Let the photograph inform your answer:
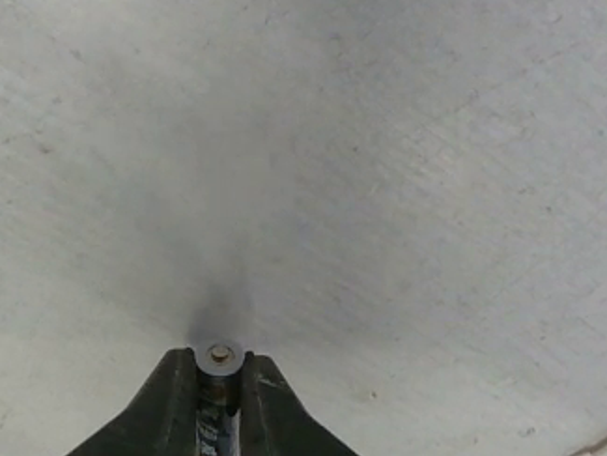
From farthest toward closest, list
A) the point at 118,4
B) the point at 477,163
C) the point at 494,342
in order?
1. the point at 494,342
2. the point at 477,163
3. the point at 118,4

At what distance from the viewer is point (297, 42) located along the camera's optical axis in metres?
0.117

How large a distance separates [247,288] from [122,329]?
29 mm

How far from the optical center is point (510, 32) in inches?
4.69

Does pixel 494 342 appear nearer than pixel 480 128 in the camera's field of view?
No

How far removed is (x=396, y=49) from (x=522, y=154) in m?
0.031

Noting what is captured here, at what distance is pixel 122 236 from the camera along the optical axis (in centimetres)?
13.6

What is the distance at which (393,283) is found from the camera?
0.149 metres

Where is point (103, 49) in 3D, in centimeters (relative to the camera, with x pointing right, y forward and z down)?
(-3.1, 11.4, -2.8)

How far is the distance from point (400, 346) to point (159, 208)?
0.062 metres

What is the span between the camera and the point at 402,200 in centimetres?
13.7

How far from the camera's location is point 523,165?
5.29 inches

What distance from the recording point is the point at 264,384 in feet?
0.390

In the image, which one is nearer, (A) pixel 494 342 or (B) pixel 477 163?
(B) pixel 477 163

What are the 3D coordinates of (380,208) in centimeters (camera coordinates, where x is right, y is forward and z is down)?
(1.4, 13.7, -0.3)

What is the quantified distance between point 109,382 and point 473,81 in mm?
99

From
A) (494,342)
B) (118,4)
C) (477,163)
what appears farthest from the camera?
(494,342)

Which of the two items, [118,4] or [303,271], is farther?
[303,271]

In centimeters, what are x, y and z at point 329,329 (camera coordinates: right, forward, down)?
(0.5, 15.6, 2.2)

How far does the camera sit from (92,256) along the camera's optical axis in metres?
0.139

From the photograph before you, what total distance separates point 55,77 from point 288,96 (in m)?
0.038

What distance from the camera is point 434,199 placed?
0.450 feet

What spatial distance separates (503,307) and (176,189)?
0.072 m
